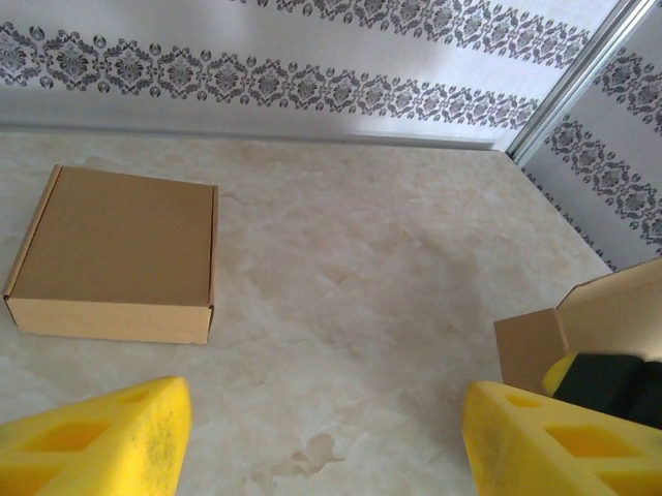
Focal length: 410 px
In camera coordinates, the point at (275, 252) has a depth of 469 mm.
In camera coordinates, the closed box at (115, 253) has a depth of 343 mm.
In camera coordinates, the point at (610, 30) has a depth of 692 mm.
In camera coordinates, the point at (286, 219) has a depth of 508 mm.
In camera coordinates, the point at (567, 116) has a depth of 791 mm.
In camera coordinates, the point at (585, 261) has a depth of 659 mm.
